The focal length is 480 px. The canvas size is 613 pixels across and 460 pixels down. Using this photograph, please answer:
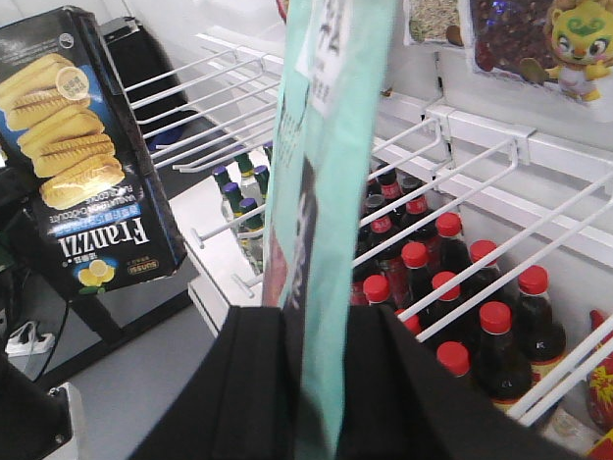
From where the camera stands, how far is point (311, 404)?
0.09 metres

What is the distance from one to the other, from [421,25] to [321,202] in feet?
1.43

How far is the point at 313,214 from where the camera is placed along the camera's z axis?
97 mm

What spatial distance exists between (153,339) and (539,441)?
1.68 metres

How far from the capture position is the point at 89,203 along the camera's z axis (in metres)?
0.34

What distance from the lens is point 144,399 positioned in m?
1.44

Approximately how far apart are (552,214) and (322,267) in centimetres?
37.0

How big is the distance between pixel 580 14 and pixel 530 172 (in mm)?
276

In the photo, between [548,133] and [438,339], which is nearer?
[548,133]

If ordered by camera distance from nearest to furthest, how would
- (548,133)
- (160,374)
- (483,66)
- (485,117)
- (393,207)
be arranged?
1. (483,66)
2. (393,207)
3. (548,133)
4. (485,117)
5. (160,374)

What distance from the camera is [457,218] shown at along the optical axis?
65.3 centimetres

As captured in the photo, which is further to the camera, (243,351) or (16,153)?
(16,153)

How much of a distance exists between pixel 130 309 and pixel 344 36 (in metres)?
1.79

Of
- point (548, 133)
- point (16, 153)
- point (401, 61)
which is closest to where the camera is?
point (16, 153)

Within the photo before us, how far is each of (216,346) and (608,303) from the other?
58.9 cm

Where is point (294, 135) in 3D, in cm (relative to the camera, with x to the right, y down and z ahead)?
(-0.3, -2.5, 12.5)

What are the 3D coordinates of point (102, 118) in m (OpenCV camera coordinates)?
(-0.133, -0.073, 0.315)

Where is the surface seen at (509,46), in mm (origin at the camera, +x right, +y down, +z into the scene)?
(151, -137, 357)

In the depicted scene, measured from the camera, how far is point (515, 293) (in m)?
0.59

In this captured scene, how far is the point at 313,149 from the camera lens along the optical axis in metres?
0.10

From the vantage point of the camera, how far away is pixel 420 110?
60.9cm

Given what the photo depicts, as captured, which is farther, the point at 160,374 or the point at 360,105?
the point at 160,374

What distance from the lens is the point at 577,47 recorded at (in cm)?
30.8
